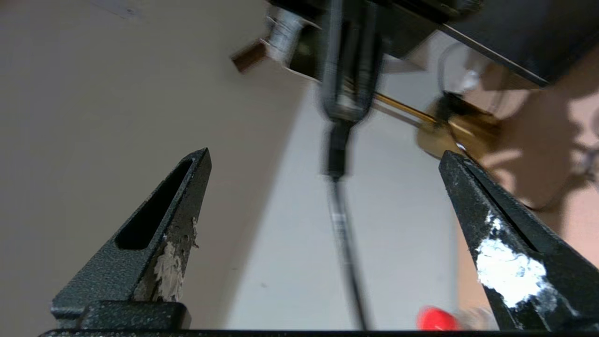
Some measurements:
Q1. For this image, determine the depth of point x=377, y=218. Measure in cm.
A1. I'd estimate 55.3cm.

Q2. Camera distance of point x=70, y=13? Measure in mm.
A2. Point x=70, y=13 sits about 547mm away.

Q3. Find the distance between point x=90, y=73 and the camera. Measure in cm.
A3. Roughly 51.8cm.

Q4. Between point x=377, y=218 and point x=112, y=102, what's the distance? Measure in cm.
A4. 50.0cm

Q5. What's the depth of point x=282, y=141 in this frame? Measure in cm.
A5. Approximately 56.4cm.

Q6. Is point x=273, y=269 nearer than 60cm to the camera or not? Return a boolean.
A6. true

